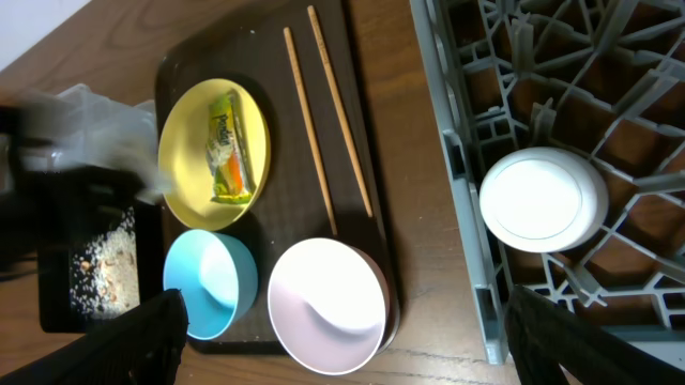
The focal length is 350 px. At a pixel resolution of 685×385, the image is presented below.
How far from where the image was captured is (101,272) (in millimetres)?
544

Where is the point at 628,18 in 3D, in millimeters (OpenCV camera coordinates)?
(194, -116, 231)

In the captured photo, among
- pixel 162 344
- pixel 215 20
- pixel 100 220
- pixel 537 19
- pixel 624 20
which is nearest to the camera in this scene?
pixel 162 344

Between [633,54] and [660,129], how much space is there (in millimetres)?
56

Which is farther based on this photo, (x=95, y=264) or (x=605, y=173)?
(x=95, y=264)

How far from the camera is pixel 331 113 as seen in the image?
36.1 cm

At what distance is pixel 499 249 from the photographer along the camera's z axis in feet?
0.88

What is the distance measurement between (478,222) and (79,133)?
1.432 feet

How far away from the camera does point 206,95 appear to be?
435 millimetres

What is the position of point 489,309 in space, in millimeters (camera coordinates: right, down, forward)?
(90, 71, 206)

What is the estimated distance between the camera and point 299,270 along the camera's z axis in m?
0.34

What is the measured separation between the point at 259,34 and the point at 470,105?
264mm

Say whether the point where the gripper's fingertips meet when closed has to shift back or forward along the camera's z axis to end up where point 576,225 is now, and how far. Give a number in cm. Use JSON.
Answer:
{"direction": "forward", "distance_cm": 9.2}

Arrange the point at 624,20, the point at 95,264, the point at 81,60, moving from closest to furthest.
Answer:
the point at 624,20
the point at 95,264
the point at 81,60

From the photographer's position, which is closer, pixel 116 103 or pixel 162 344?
pixel 162 344

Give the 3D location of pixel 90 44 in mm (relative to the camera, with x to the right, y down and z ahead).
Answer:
(-432, -255, 596)

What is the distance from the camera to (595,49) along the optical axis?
0.25 metres

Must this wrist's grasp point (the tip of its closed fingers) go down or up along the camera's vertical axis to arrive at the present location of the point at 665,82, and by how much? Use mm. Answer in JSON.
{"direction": "up", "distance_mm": 90}

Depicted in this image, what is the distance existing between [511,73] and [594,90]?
0.06 meters

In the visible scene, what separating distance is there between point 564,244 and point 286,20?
35.3 cm

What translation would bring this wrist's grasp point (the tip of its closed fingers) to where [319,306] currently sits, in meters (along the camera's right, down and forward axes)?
(-0.020, 0.083, 0.260)

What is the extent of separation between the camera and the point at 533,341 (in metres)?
0.09

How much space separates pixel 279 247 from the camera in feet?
1.27

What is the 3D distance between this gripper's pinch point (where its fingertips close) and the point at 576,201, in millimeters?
160

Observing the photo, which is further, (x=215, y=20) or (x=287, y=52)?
(x=215, y=20)

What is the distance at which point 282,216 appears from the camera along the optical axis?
387 millimetres

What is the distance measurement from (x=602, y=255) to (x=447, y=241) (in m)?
0.11
